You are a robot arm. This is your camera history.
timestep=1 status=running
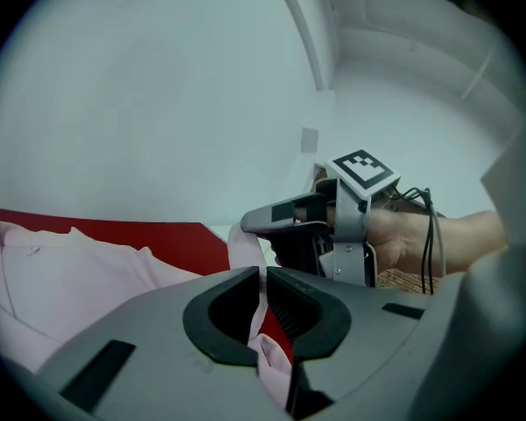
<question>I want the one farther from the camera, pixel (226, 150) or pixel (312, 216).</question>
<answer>Pixel (226, 150)</answer>
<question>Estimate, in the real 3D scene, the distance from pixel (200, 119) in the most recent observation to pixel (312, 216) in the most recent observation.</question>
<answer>18.3 inches</answer>
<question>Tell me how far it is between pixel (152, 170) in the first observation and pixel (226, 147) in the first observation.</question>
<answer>11.6 inches</answer>
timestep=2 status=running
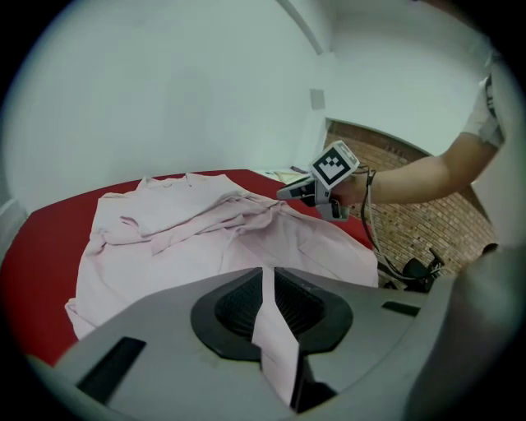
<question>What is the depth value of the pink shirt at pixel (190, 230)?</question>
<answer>8.6 inches</answer>
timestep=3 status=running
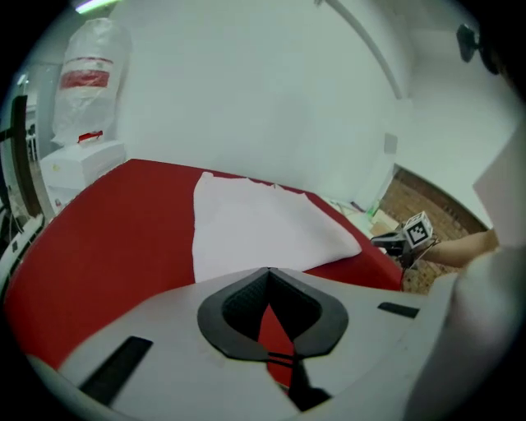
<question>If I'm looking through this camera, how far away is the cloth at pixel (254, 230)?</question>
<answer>11.8 inches</answer>
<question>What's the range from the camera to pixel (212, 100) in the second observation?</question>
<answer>18.0 inches</answer>
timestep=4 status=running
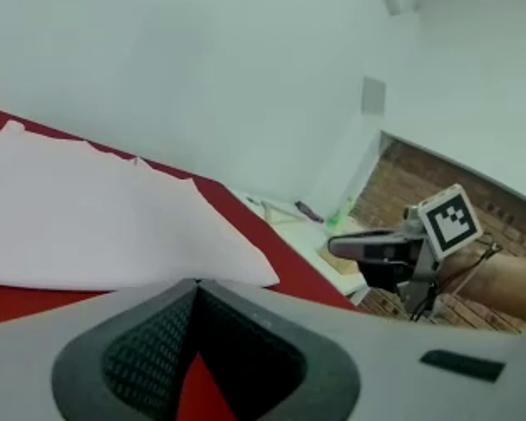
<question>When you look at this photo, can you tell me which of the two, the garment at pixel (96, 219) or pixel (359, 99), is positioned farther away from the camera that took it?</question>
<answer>Pixel (359, 99)</answer>
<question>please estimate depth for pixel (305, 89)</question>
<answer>44.1 inches</answer>
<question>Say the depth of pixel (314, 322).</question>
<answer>3.3 inches</answer>
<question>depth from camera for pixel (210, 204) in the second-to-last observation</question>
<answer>12.1 inches</answer>
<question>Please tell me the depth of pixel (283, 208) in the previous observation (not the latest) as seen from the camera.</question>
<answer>18.0 inches</answer>
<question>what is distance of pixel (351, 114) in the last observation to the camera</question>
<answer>58.6 inches</answer>
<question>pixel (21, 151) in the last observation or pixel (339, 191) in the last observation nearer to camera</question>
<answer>Pixel (21, 151) in the last observation</answer>
